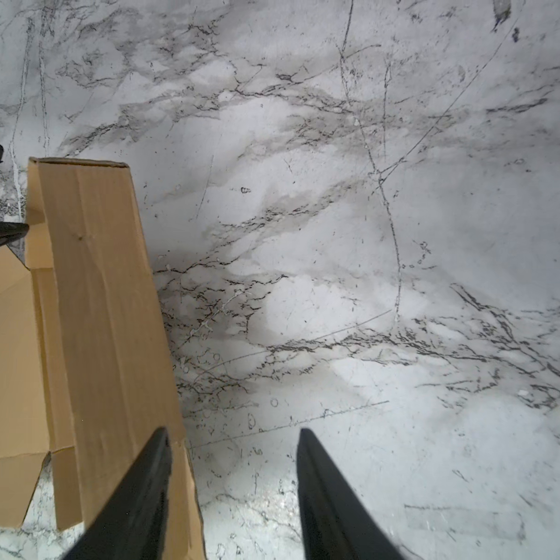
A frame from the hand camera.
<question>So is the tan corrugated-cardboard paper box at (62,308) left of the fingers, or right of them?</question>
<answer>Left.</answer>
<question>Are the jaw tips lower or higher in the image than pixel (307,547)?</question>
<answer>Higher.</answer>
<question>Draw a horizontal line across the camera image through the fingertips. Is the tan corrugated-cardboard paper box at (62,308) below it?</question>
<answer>No.</answer>
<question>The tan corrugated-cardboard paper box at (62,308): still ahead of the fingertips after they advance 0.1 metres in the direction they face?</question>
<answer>No.</answer>
